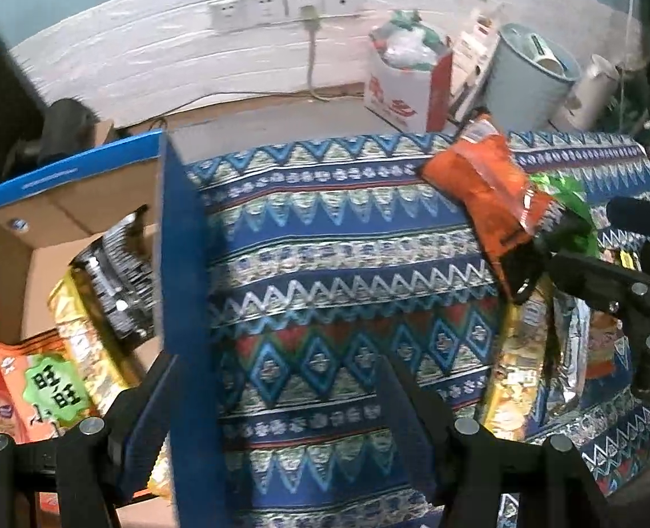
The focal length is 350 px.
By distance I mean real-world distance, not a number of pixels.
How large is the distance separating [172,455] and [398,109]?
785mm

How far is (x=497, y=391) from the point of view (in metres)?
0.231

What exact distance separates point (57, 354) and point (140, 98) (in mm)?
784

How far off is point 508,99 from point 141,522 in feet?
3.469

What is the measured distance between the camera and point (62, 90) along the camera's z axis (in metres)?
0.633

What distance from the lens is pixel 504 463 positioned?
0.067m

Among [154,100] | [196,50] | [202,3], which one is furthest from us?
[154,100]

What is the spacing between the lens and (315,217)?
0.301 meters

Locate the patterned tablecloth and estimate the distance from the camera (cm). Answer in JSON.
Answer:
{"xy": [337, 279], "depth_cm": 28.0}

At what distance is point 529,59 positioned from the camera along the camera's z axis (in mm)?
604

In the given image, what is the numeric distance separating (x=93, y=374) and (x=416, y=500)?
26.6 centimetres

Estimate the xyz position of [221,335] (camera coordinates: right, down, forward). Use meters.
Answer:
(-0.081, 0.057, 0.265)

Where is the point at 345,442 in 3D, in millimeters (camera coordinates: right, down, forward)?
(18, 126, 226)

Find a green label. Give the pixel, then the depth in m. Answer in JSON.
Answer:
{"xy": [46, 393], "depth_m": 0.192}

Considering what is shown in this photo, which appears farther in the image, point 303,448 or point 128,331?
point 128,331

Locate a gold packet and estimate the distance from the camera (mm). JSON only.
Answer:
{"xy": [86, 330], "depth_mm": 228}

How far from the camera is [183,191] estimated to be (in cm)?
23.9

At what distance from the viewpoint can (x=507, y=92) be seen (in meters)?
0.740

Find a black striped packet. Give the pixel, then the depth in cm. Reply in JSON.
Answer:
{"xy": [120, 279], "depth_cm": 23.5}

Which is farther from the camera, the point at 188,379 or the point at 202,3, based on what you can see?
the point at 202,3

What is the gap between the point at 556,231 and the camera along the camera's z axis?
23.7cm
